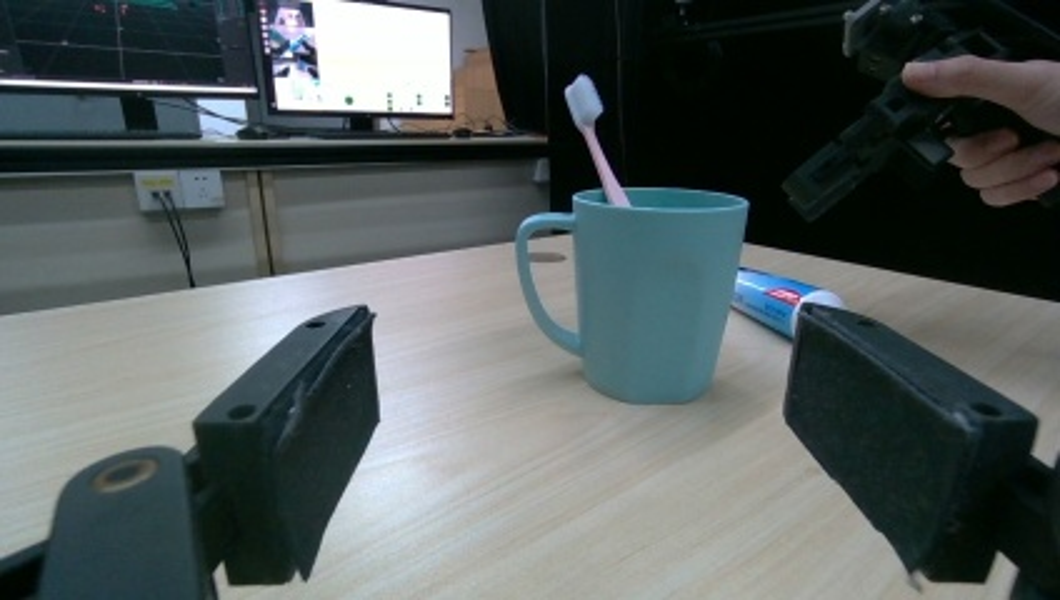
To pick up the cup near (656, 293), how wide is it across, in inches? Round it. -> Approximately 4in
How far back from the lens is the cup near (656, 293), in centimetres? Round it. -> Approximately 25cm
